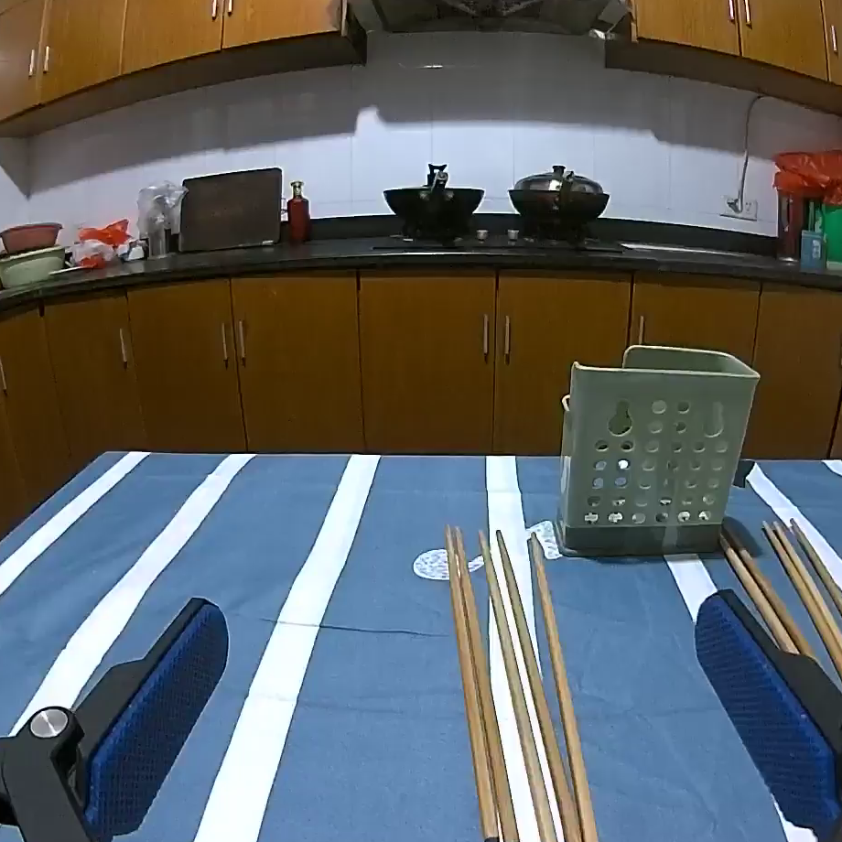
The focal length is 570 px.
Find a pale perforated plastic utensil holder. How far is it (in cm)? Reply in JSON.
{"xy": [654, 427], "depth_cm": 37.4}
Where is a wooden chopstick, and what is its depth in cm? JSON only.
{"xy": [537, 552], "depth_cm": 41.2}
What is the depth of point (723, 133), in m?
1.83
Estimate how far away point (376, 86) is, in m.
1.80
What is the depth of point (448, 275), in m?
1.51
